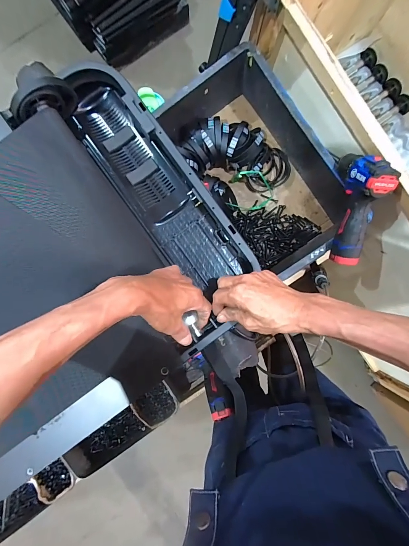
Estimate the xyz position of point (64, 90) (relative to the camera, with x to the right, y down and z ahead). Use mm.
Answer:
(-223, -291, 436)

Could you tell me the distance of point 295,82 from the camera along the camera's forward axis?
628 mm

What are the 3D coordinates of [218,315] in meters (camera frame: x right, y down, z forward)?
(0.021, 0.065, 0.419)

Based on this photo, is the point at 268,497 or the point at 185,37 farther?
the point at 185,37

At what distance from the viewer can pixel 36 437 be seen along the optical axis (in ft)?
1.352

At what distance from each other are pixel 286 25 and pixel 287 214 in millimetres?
392

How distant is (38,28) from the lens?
1371mm

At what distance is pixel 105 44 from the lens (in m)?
1.151

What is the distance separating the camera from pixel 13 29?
4.372ft

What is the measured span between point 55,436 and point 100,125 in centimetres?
50.9

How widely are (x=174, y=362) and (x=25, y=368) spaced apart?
0.223 meters

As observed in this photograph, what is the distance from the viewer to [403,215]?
575mm

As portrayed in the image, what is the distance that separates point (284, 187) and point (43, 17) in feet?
5.157

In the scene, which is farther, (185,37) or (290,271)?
(185,37)

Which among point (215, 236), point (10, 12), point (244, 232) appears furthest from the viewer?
point (10, 12)

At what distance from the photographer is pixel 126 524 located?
1318 mm

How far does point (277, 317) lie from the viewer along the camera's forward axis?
34.4cm

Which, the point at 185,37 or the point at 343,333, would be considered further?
the point at 185,37

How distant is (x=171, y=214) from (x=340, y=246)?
0.354 m

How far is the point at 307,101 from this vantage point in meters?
0.636

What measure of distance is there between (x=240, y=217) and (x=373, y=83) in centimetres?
77.7

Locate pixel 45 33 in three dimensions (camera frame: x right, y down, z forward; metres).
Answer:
(-0.803, -1.214, 1.383)

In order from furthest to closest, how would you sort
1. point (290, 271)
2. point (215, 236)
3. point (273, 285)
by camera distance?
point (290, 271) → point (215, 236) → point (273, 285)
